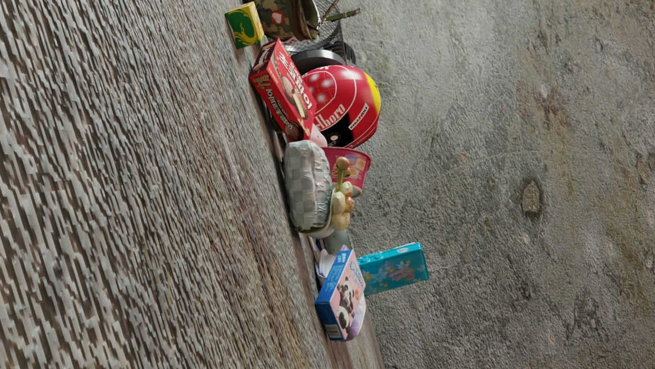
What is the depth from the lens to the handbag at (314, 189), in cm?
93.6
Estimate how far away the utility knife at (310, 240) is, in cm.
105.7
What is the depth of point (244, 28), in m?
0.878
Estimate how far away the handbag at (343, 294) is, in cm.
108.2
